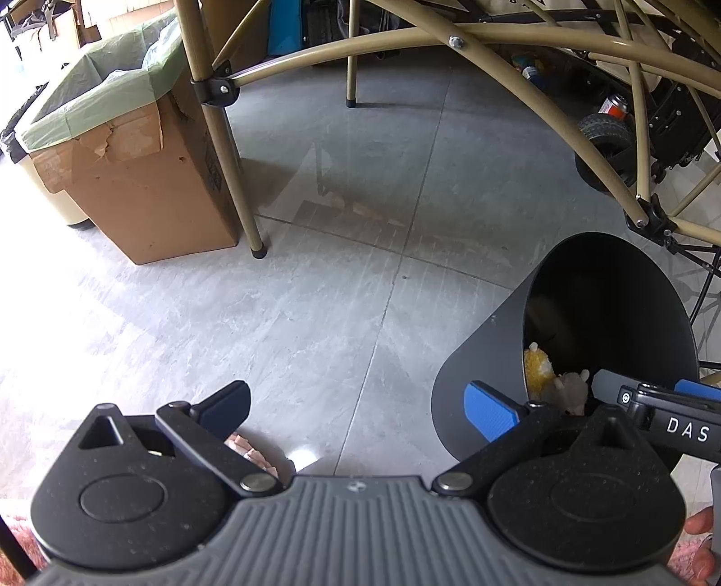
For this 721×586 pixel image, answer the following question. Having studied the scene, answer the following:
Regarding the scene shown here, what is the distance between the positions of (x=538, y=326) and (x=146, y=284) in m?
0.604

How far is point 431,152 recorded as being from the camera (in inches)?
24.33

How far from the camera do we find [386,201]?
56.3 cm

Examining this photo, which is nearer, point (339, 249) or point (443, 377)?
point (443, 377)

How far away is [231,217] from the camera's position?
48.8 centimetres

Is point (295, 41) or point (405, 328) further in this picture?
point (295, 41)

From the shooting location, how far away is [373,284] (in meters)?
0.503

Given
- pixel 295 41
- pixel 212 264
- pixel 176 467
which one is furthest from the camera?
pixel 295 41

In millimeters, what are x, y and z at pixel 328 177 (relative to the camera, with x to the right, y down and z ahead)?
(-56, -223, 580)

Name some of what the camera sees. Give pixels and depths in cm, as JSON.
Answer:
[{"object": "floor", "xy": [315, 288], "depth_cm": 49.7}]

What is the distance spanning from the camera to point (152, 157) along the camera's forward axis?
0.305 metres

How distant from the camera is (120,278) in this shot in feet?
1.613

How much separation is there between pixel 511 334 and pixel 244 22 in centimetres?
37.1

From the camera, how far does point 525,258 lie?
0.534 m

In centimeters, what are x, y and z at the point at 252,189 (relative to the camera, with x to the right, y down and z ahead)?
(-19.3, -20.1, 56.6)

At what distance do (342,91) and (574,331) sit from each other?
704 millimetres

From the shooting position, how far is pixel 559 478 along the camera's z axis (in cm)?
5.4

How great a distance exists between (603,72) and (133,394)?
1.042 m
